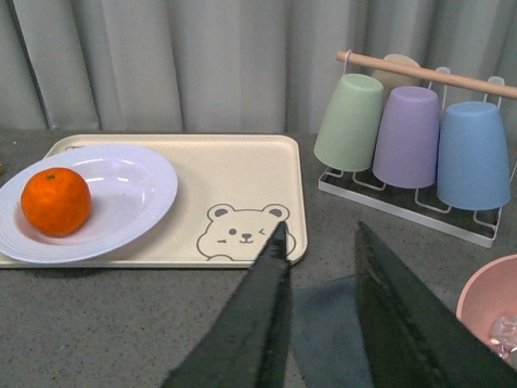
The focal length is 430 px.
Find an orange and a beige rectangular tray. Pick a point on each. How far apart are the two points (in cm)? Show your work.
Orange: pixel (54, 199), depth ≈ 49.2 cm
Beige rectangular tray: pixel (243, 179), depth ≈ 63.8 cm
Offset in the image plane ≈ 20.6 cm
Depth offset = 63.8 − 49.2 = 14.6 cm
Distance = √(offset in the image plane² + depth offset²) = √(20.6² + 14.6²) = 25.2 cm
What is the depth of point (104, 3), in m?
0.631
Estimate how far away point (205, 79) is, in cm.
70.4
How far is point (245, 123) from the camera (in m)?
0.743
